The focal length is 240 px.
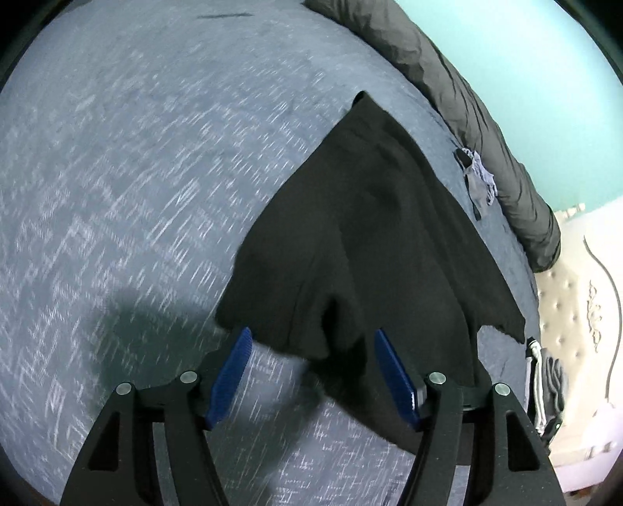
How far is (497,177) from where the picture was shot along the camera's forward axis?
0.75 m

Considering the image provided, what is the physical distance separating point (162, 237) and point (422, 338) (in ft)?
0.79

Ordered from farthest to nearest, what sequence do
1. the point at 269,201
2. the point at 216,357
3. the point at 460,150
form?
the point at 460,150, the point at 269,201, the point at 216,357

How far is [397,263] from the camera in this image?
0.22 meters

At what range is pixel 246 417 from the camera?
12.1 cm

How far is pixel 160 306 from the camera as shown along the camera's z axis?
111 millimetres

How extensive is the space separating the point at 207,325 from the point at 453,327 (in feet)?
0.85

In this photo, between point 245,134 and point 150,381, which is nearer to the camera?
point 150,381

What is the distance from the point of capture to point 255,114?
0.615 ft

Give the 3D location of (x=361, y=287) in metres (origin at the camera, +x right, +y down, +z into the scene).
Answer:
(0.041, 0.018, 0.195)

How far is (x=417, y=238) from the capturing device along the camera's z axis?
24.1 centimetres

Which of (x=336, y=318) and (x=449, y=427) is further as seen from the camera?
(x=336, y=318)

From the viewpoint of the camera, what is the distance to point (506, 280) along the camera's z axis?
610 mm

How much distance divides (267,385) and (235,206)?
4.75 inches

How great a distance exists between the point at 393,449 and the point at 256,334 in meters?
0.19

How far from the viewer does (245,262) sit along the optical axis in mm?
149

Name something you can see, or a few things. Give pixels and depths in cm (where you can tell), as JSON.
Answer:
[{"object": "cream tufted headboard", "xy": [564, 311]}, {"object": "grey-blue bed", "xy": [136, 175], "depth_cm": 11.6}, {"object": "turquoise wall", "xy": [525, 58]}, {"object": "black garment", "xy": [370, 241], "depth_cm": 20.9}]

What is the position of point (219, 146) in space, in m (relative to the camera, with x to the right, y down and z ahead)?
(-0.071, -0.091, 0.158)
